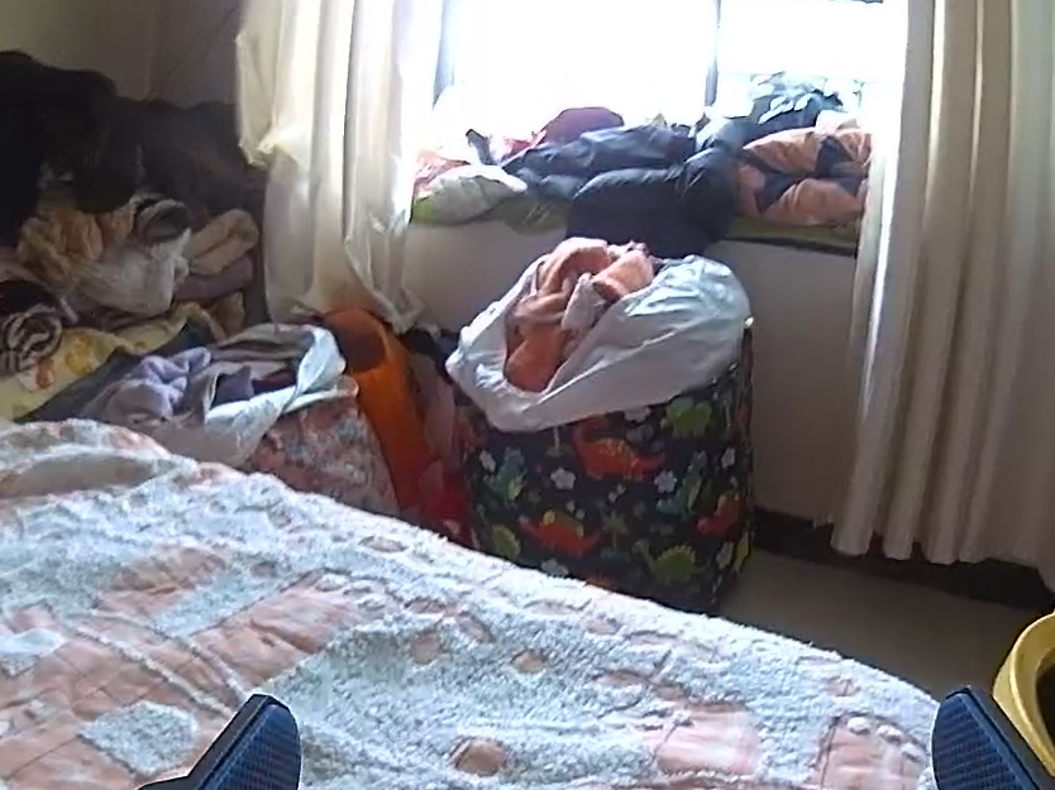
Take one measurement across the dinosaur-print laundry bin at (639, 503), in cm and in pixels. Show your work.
Real size ~ 50.7 cm
Edge pixels: (464, 474), (752, 471)
Size in pixels = sqrt((752 - 464)**2 + (474 - 471)**2) = 288 px
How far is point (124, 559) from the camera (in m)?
0.437
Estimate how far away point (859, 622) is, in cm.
139.1
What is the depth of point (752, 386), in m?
1.372
